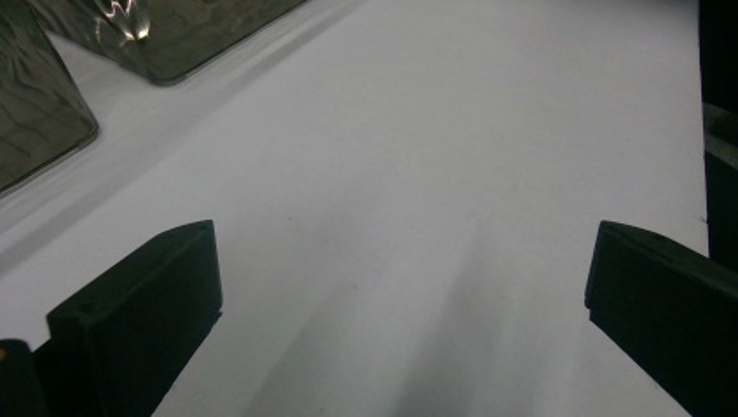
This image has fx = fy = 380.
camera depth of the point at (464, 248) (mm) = 158
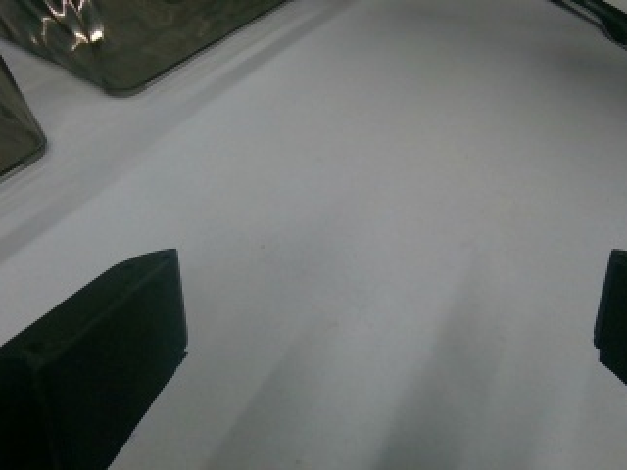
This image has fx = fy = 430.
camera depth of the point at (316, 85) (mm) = 222
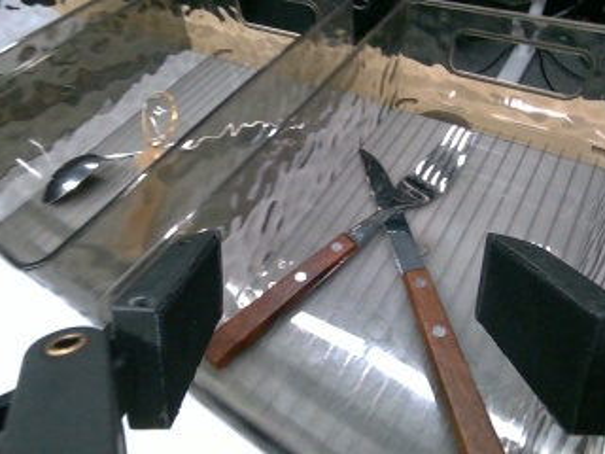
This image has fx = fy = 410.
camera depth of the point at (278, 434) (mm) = 184
